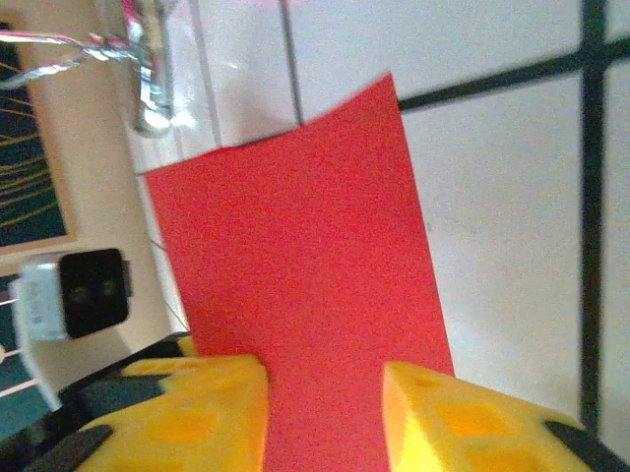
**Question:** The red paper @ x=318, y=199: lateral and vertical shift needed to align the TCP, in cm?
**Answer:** left 0.1cm, up 2.2cm

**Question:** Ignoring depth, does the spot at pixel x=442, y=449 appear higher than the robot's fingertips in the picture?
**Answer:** nope

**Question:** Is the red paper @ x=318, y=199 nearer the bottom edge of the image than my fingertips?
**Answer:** nope

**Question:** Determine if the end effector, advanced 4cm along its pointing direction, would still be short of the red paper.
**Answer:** yep

